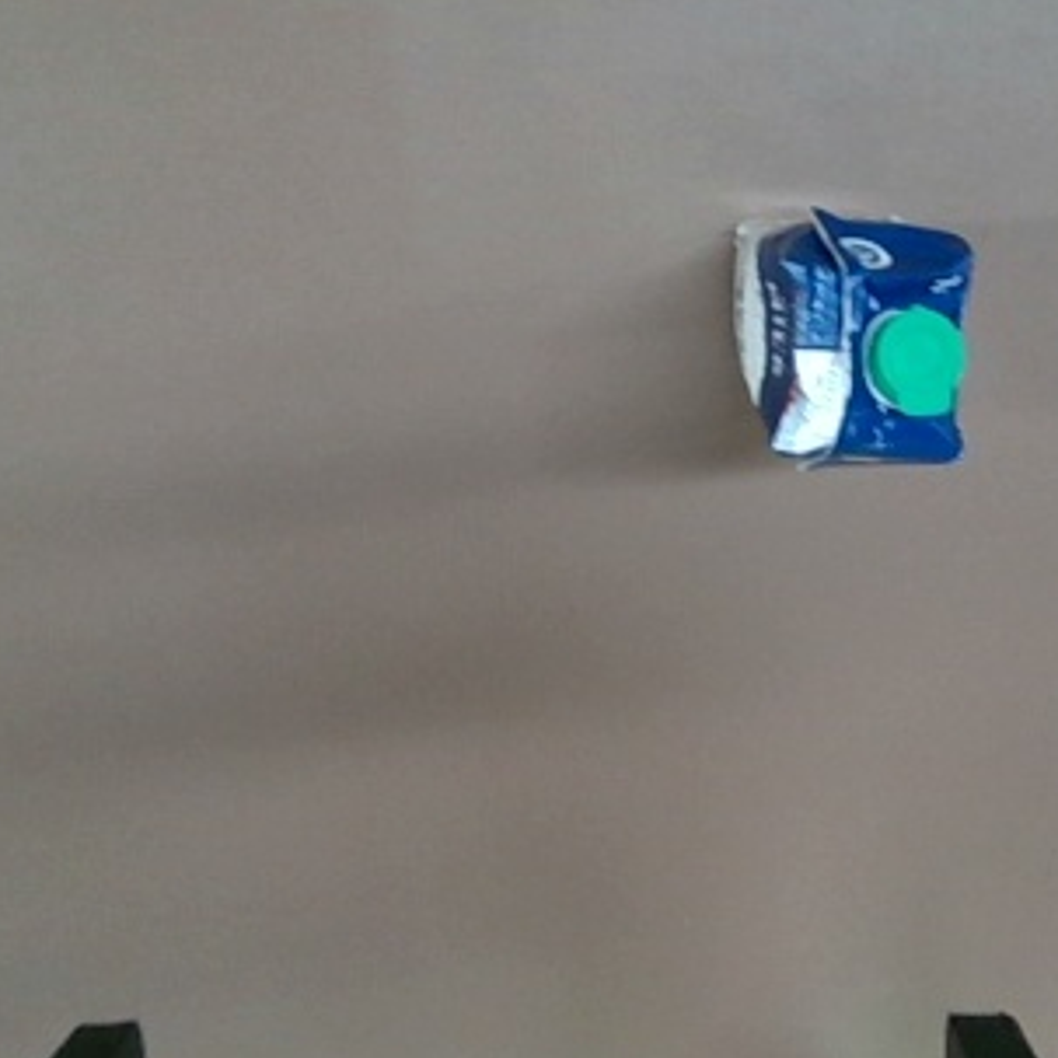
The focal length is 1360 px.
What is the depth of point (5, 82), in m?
0.61
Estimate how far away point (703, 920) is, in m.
0.72
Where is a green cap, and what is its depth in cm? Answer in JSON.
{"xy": [920, 357], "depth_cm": 44.0}
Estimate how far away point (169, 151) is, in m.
0.62
